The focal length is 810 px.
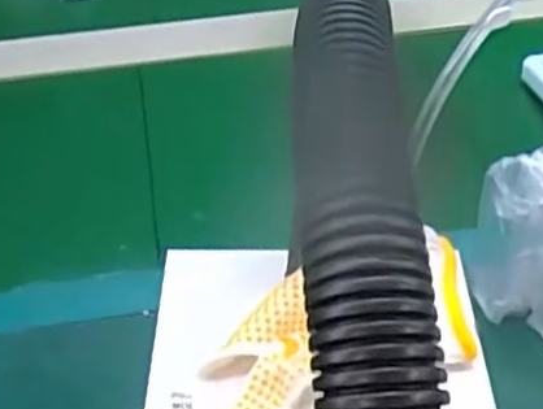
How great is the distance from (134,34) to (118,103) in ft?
0.325

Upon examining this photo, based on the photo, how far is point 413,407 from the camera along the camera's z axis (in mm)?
166

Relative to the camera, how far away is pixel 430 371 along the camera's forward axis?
0.170 m

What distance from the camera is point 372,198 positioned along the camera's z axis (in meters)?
0.184

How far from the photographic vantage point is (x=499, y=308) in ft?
1.746

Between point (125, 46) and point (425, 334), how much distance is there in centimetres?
93.3

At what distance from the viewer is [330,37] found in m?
0.207

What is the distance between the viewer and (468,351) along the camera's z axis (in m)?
0.380

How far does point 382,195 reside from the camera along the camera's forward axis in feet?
0.606

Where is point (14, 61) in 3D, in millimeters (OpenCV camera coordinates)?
(-294, -163, 909)

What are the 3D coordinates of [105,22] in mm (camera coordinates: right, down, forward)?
(-272, -298, 1308)

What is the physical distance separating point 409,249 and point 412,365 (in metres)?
0.025

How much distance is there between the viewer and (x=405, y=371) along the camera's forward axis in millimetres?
169

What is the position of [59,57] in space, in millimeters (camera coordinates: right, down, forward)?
(-258, -178, 967)

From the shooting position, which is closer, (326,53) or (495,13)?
(326,53)

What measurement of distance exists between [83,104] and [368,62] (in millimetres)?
867

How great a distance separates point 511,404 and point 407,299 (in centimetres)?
35.2

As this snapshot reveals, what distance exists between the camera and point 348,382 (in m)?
0.169
